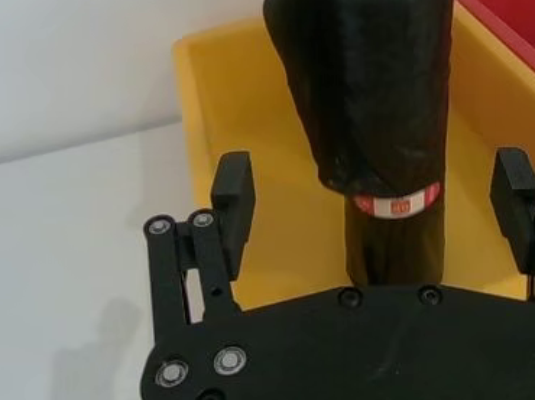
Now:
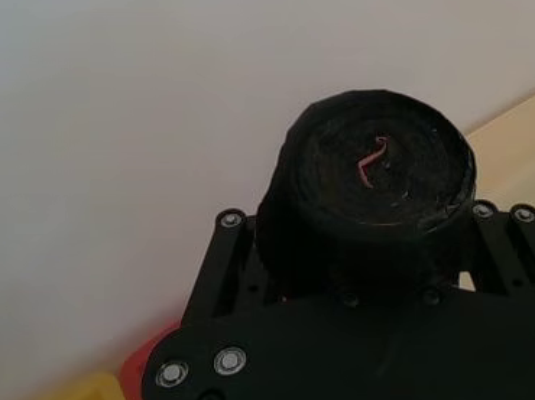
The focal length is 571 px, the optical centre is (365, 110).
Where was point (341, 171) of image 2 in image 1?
moved
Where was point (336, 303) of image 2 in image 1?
on the gripper
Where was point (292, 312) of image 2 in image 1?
on the gripper
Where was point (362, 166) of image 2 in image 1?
moved
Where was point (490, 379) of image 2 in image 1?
on the gripper
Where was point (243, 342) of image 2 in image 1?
on the gripper
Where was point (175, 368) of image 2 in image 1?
on the gripper
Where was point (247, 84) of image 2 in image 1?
out of view
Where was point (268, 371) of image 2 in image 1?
on the gripper
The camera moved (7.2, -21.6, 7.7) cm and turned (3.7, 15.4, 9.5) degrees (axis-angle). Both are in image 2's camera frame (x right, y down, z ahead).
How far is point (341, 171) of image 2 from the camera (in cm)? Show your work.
In image 1: it moved, so can't triangulate
Depth by eye ≈ 13.9 cm
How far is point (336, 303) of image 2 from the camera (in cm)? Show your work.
In image 1: it moves with the camera, so can't triangulate
Depth by eye ≈ 12.7 cm
